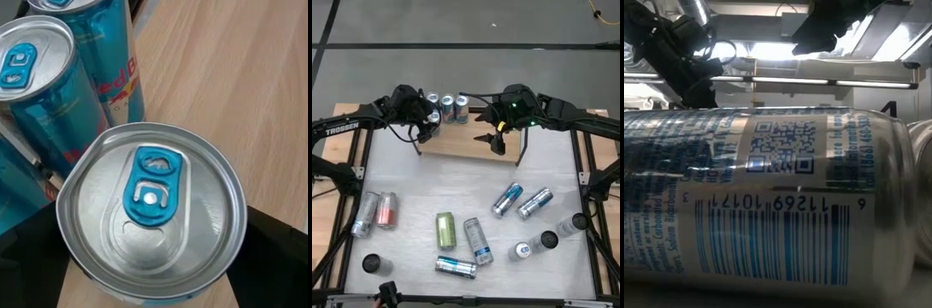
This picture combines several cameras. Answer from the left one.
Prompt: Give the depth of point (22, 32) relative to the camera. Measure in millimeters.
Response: 122

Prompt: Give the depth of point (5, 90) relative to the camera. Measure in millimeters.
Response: 110

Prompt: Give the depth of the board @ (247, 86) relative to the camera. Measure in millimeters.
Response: 270

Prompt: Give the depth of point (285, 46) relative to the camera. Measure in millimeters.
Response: 289

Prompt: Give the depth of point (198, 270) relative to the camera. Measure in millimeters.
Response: 76

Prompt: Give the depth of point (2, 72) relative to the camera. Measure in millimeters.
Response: 113

